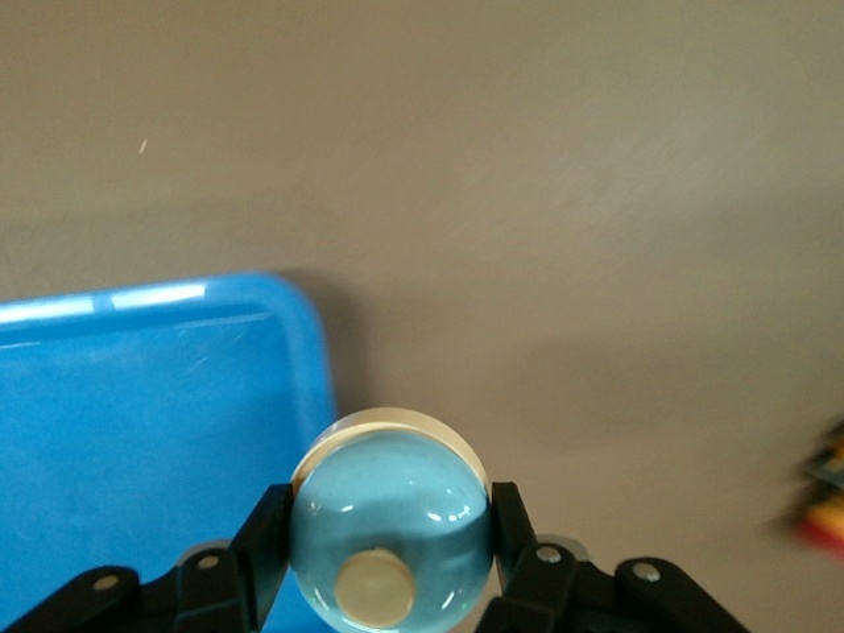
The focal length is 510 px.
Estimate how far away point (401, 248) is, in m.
0.28
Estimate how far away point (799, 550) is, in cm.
29.4
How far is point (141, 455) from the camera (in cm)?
28.7
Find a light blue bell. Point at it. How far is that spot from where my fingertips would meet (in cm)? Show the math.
Where the fingertips would meet: at (391, 504), depth ≈ 16.4 cm
Light blue bell: at (391, 526), depth ≈ 12.9 cm
Forward = object depth - fingertip depth = 12.9 - 16.4 = -3.5 cm
Right of the fingertips ≈ 0.2 cm
Down from the fingertips ≈ -0.7 cm
Total distance = sqrt(forward^2 + right^2 + down^2) = sqrt((-3.5)^2 + 0.2^2 + (-0.7)^2) = 3.6 cm
